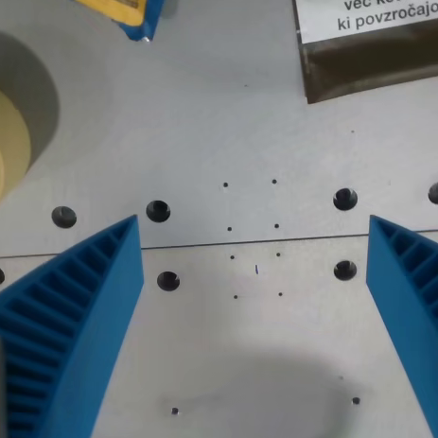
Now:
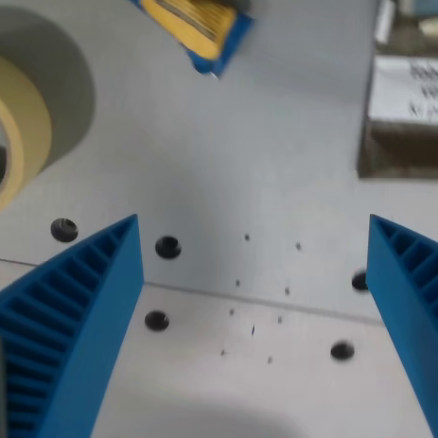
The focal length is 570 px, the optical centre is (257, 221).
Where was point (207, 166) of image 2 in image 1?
[171, 128]
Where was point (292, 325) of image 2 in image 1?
[291, 257]
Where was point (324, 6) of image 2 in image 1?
out of view
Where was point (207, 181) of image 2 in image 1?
[175, 141]
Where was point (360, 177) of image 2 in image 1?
[310, 102]
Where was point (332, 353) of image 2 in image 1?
[336, 275]
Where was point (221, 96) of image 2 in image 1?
[164, 59]
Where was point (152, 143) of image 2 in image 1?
[116, 118]
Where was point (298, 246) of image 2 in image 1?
[274, 181]
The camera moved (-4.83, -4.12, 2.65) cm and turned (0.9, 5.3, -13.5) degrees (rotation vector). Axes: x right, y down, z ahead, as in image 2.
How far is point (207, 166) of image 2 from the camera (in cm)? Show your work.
Match in image 1: (171, 128)
Lens distortion: small
With the camera's turn undone = (171, 128) rotated by (-0.9, -5.3, 13.5) degrees = (141, 112)
Shift in x = 141 - 207 = -66 px
Pixels from centre = 141 - 257 = -116 px
Depth = (focal length * move right - pixels from centre * move ahead) / shift = (570 * (-4.83) - (-116) * 2.65) / (-66) = (-2753.1 - (-307.4)) / (-66) = -2445.7 / (-66) = 37.1 cm
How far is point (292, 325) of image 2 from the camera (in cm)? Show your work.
Match in image 1: (291, 257)
Lens distortion: small
With the camera's turn undone = (291, 257) rotated by (-0.9, -5.3, 13.5) degrees = (228, 267)
Shift in x = 228 - 292 = -64 px
Pixels from centre = 228 - 257 = -29 px
Depth = (focal length * move right - pixels from centre * move ahead) / shift = (570 * (-4.83) - (-29) * 2.65) / (-64) = (-2753.1 - (-76.85)) / (-64) = -2676.25 / (-64) = 41.8 cm
